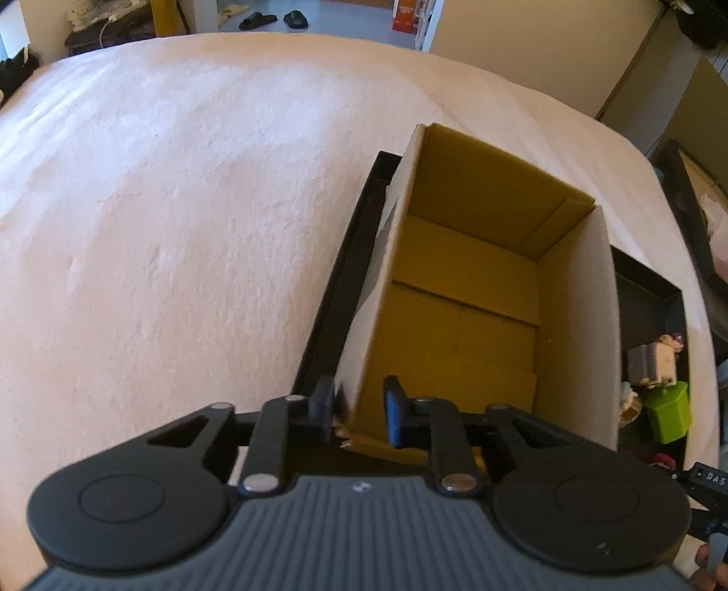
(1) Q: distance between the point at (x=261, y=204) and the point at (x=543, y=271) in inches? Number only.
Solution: 9.4
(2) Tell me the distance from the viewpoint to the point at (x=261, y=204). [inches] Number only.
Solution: 10.5
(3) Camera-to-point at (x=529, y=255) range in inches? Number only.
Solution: 10.2
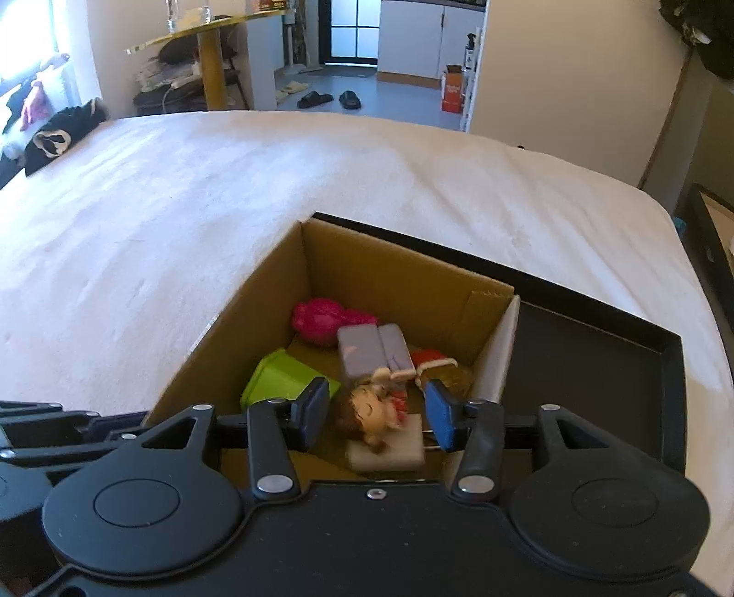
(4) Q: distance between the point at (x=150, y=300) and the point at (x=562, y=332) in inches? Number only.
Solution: 15.5
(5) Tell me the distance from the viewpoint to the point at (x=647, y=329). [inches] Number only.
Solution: 9.9
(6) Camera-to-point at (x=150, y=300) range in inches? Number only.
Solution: 11.2
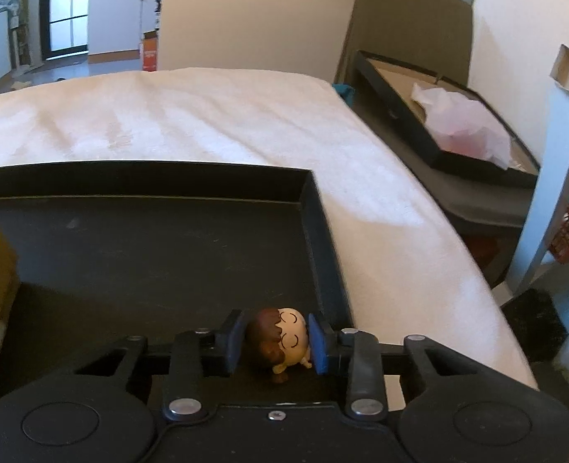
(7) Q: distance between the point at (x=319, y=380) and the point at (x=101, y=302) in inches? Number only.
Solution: 5.2
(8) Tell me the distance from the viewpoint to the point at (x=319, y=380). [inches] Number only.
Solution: 5.9
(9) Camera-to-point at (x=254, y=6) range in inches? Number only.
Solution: 43.2
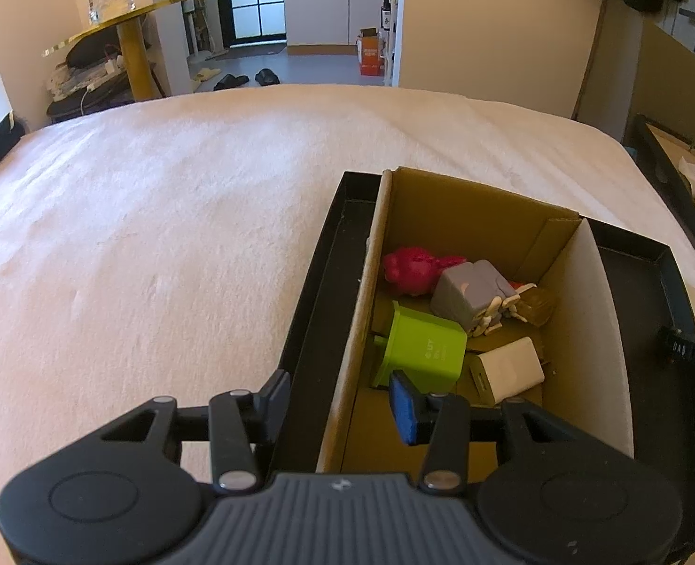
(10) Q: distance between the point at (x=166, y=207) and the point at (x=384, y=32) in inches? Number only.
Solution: 67.0
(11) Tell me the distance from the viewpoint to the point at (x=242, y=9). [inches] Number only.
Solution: 86.4
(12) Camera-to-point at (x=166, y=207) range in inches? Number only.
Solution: 13.8
